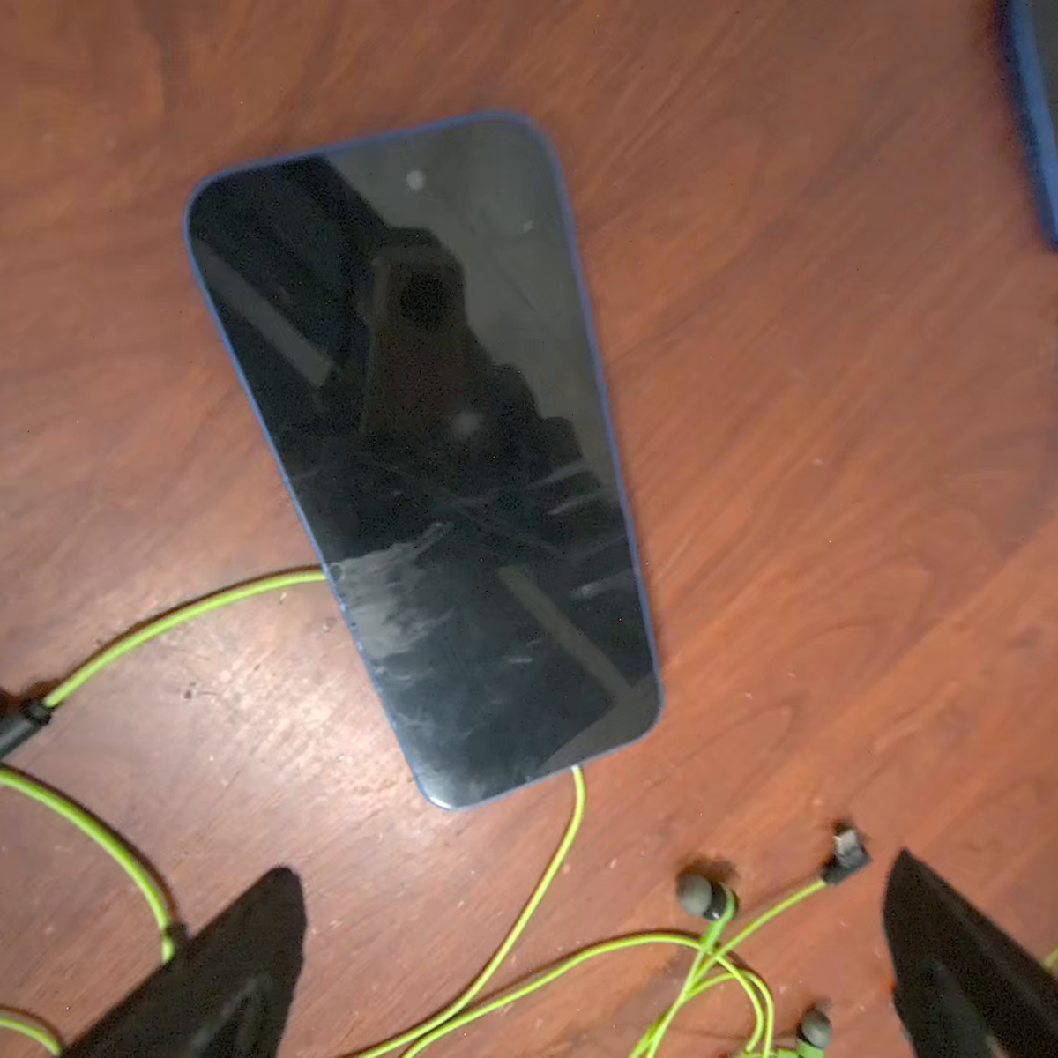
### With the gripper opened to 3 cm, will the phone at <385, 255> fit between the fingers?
No.

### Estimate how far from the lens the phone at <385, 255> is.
12.7 cm.

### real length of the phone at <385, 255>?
15.8 cm.

